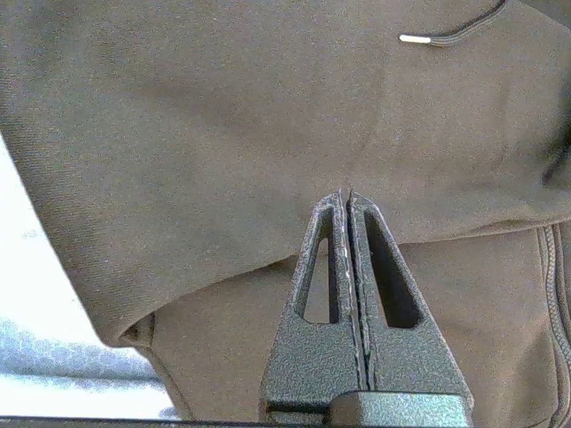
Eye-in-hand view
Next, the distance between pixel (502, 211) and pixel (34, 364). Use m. about 0.259 meters
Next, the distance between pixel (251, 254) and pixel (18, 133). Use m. about 0.101 meters
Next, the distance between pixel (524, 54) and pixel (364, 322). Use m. about 0.255 meters
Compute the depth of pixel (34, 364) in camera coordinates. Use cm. about 17.6 centimeters
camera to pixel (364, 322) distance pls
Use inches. about 3.2 inches
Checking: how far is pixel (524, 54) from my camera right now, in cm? about 24.8 centimeters
